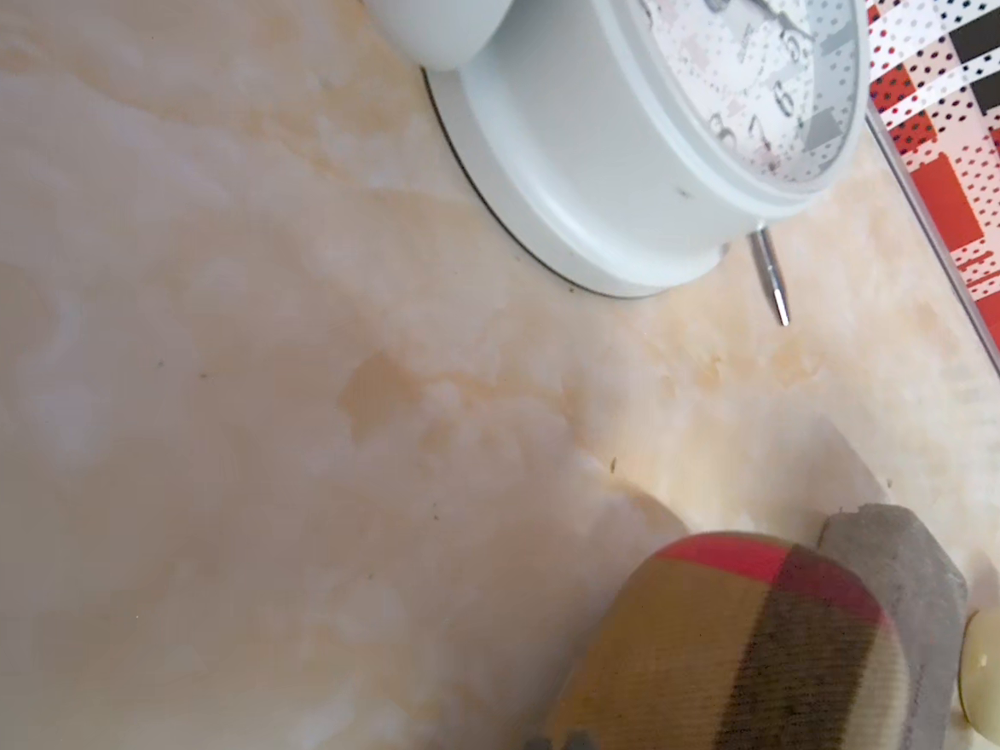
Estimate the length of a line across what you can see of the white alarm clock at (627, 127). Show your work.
Actual span ≈ 10.7 cm
Opposite edges: (444, 127), (859, 127)
Span in pixels = 859 - 444 = 415 px
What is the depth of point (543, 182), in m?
0.13
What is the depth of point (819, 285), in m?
0.24
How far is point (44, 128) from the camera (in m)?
0.10
